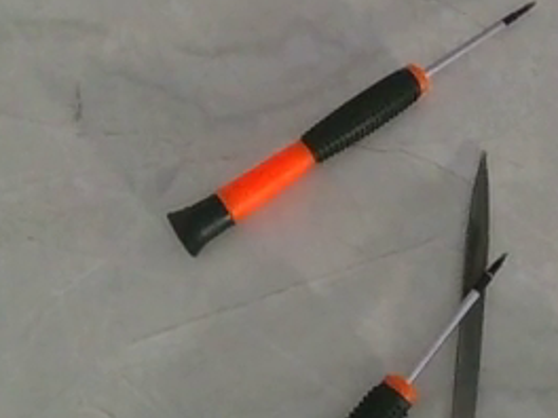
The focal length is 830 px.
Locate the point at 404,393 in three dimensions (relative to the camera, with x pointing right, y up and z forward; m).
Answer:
(0.036, -0.053, 0.241)

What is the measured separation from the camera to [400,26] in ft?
0.938

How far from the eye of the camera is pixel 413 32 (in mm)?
285

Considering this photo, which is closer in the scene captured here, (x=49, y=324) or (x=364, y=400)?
(x=364, y=400)

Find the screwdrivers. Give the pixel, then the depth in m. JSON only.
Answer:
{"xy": [305, 146], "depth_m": 0.264}

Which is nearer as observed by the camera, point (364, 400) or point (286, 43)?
point (364, 400)

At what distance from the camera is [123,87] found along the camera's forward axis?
28.6 cm

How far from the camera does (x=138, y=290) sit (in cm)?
26.5

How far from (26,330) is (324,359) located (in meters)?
0.092

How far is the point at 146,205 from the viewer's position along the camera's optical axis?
0.273 meters

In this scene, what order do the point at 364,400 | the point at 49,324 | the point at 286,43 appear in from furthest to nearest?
the point at 286,43, the point at 49,324, the point at 364,400

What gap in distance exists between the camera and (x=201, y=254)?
0.877 feet

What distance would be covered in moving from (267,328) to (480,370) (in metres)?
0.066

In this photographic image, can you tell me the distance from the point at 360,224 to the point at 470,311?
0.143ft

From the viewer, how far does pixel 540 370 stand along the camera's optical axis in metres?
0.250

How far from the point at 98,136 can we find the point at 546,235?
150 millimetres

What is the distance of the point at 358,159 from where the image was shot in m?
0.273

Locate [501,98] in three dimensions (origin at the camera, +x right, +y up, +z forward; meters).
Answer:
(0.076, 0.038, 0.275)
